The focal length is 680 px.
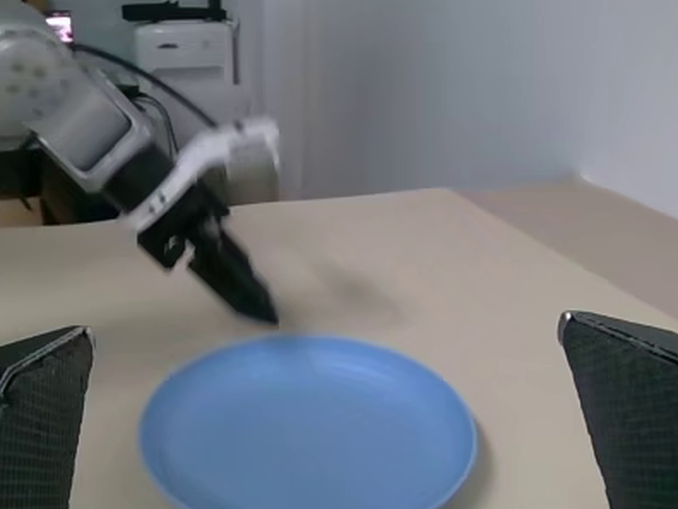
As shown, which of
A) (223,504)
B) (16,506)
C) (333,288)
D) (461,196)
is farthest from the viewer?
(461,196)

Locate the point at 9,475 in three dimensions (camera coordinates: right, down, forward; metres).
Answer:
(-0.034, 0.023, 0.066)

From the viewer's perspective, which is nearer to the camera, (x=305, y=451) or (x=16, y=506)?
(x=16, y=506)

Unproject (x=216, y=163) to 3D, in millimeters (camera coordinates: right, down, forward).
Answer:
(-77, -56, 421)

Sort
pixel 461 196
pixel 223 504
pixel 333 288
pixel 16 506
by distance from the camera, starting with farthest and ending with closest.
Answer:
pixel 461 196
pixel 333 288
pixel 223 504
pixel 16 506

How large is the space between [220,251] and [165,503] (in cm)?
16.6

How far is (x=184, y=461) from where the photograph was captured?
1.161ft

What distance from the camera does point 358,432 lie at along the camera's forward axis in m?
0.397

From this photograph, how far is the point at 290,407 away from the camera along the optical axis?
0.415 meters

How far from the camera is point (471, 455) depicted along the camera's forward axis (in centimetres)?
35.4

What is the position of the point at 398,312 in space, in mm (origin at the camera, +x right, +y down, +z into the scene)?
(46, 47, 550)

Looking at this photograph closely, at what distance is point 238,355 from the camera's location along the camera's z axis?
0.440 m

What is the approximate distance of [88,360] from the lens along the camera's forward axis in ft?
0.318

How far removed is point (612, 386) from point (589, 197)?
82.8 centimetres

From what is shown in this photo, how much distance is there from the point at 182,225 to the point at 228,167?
1.87 inches

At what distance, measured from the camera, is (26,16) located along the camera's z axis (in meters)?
0.367

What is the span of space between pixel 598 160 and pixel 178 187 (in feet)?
2.113

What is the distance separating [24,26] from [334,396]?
0.925ft

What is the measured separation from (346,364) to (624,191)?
0.555 m

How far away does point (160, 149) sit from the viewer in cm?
41.5

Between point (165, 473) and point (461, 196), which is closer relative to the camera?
point (165, 473)

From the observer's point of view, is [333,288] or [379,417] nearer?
[379,417]

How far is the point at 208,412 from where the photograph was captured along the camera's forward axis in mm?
395
